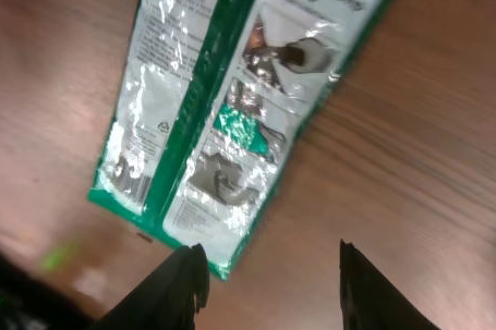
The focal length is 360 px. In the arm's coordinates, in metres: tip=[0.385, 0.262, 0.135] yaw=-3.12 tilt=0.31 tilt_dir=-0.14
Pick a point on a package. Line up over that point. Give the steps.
Package: at (258, 12)
Going straight down, the gripper lands at: (333, 114)
Error right in the picture ≈ -0.046 m
Error up in the picture ≈ 0.060 m
Picture right, in the arm's axes = (cos(yaw), sin(yaw)) = (cos(-3.12), sin(-3.12)) = (-1.000, -0.022)
Picture up, in the arm's axes = (-sin(yaw), cos(yaw)) = (0.022, -1.000)
Move = error right × picture right + error up × picture up = -0.046 × (-1.000, -0.022) + 0.060 × (0.022, -1.000) = (0.047, -0.059) m
Goal = tip + move = (0.385, 0.262) + (0.047, -0.059) = (0.432, 0.203) m
Length of the move = √(0.047² + (-0.059)²) = 0.075 m
Lined up before the move (within 0.02 m)? 0.075 ≥ 0.02, so no
